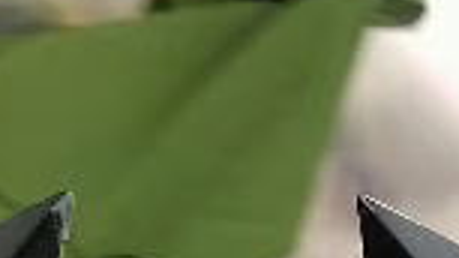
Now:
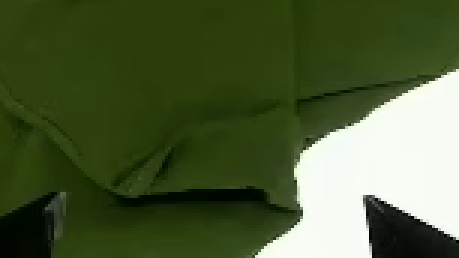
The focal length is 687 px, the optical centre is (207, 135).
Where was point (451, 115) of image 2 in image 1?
out of view
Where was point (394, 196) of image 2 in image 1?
out of view
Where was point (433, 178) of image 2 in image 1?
out of view
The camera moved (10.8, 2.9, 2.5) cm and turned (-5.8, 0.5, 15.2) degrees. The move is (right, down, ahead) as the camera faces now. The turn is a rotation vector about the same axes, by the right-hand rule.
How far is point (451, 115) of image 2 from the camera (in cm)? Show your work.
Same point in image 1: out of view, so can't triangulate
Estimated depth ~ 31.4 cm
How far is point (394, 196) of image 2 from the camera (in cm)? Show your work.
Same point in image 1: out of view, so can't triangulate
Estimated depth ~ 32.2 cm
